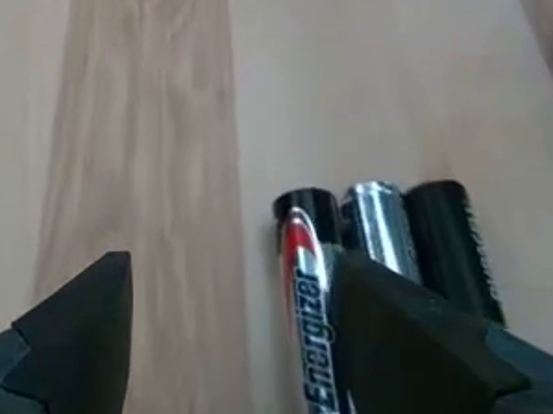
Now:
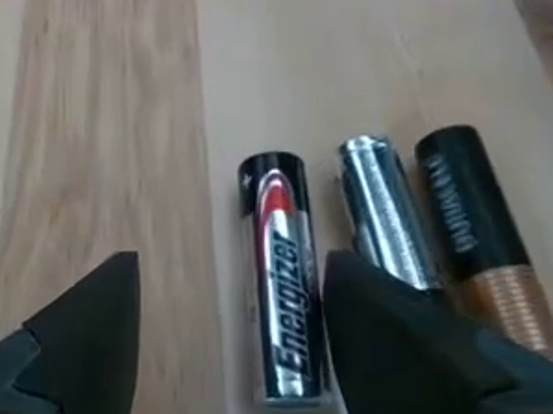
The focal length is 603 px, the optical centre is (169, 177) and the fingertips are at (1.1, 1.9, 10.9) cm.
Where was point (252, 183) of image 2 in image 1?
[281, 222]
